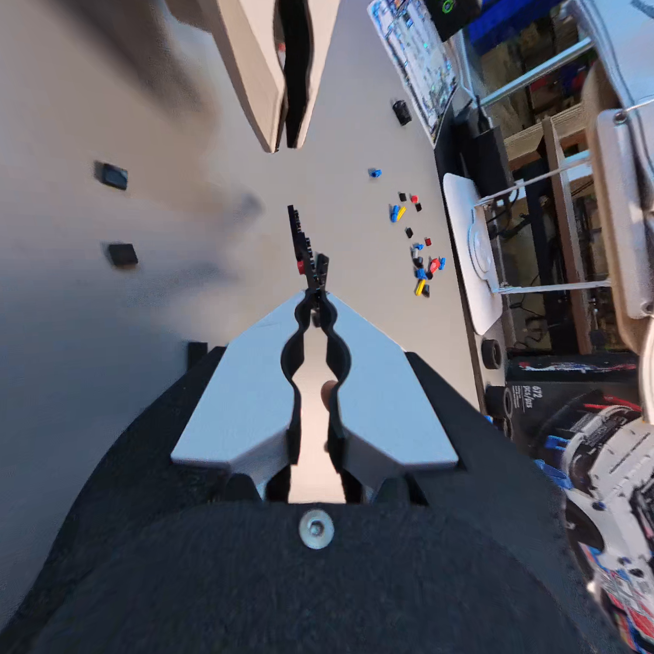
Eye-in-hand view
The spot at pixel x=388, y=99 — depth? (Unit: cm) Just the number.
30.5

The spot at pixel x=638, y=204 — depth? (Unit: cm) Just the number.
29.7

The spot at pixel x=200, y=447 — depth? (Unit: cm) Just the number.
6.6

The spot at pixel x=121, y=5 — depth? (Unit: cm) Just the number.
12.6

